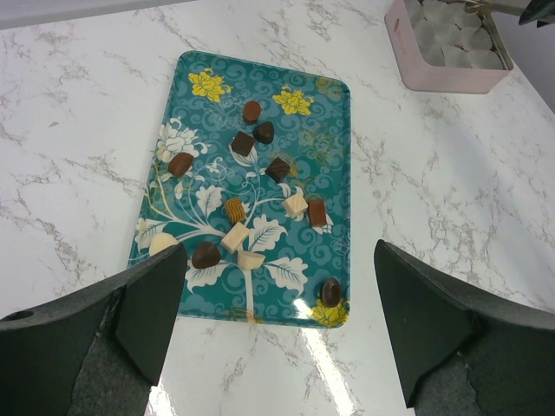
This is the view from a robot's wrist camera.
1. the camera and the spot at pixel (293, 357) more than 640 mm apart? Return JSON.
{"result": false}
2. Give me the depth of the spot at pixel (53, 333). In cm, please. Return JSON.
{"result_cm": 6}
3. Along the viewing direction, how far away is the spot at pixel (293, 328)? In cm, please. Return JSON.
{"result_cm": 41}
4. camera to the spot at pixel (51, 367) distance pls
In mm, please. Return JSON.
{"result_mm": 64}
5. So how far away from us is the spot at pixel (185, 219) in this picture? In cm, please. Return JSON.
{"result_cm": 42}
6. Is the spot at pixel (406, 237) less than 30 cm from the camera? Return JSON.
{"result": false}
